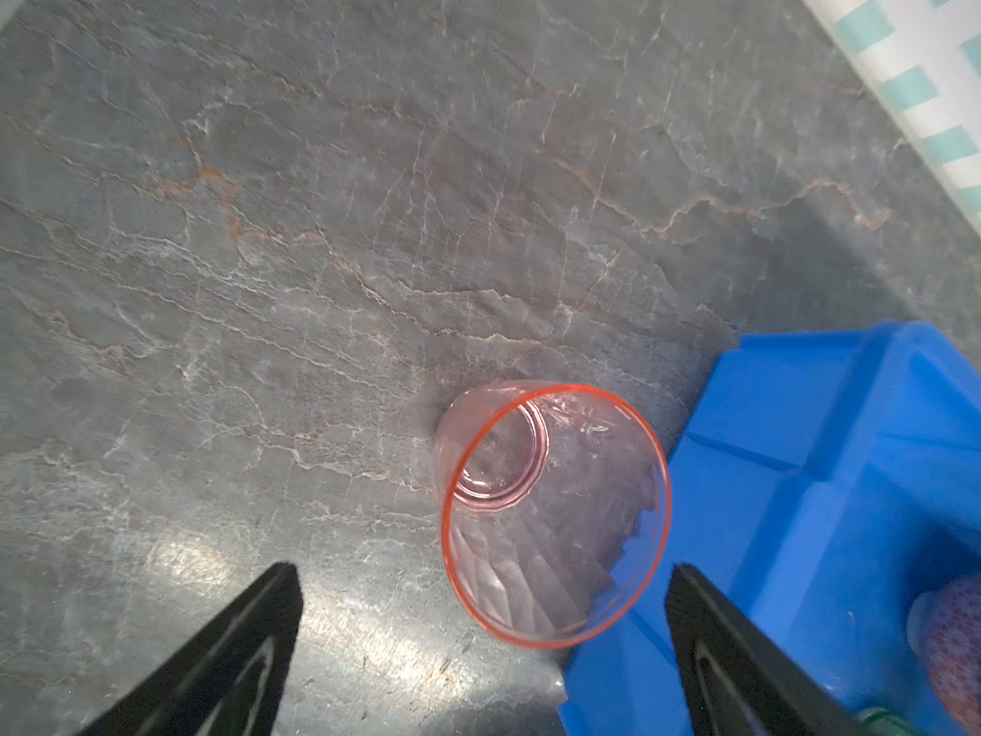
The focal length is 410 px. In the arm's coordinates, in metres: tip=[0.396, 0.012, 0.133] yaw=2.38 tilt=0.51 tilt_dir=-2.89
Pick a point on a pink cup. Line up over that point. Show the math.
Pink cup: at (552, 516)
Where the gripper would land: (407, 451)
Gap right in the image ≈ 0.082 m
Gap up in the image ≈ -0.041 m
Image right, in the arm's axes = (cos(yaw), sin(yaw)) = (cos(2.38), sin(2.38)) = (-0.724, 0.690)
Image up, in the arm's axes = (-sin(yaw), cos(yaw)) = (-0.690, -0.724)
Move = gap right * image right + gap up * image up = 0.082 * (-0.724, 0.690) + (-0.041) * (-0.690, -0.724) = (-0.031, 0.086) m
Goal = tip + move = (0.396, 0.012) + (-0.031, 0.086) = (0.365, 0.098) m
Length of the move = sqrt((-0.031)^2 + 0.086^2) = 0.091 m
Lined up already (within 0.02 m)? 0.091 >= 0.02, so no
